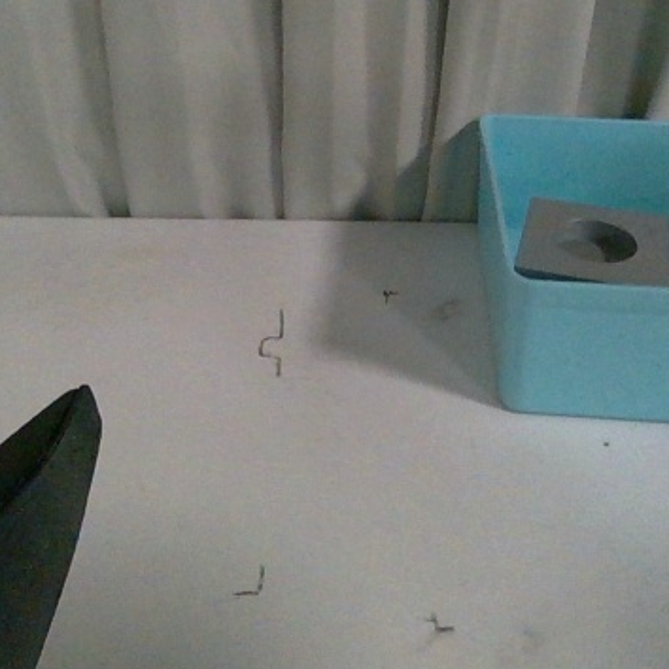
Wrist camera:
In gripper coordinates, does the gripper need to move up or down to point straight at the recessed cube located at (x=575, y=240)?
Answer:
down
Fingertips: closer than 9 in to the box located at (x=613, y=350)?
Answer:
no
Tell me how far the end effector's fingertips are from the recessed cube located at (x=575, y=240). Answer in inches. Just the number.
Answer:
16.4
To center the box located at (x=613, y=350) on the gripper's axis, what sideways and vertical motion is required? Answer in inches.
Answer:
right 6.1, then down 7.8
